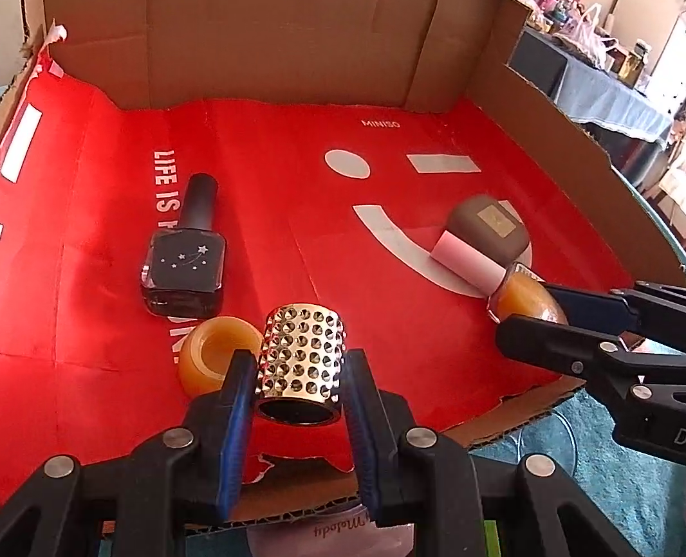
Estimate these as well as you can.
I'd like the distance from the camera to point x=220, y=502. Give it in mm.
66 millimeters

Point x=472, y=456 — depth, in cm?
7.9 centimeters

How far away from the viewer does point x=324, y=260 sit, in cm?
19.7 centimeters

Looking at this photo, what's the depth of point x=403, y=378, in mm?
169 millimeters

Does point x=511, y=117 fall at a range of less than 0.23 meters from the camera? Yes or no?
no

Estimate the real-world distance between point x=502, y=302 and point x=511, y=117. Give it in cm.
21.4 centimeters

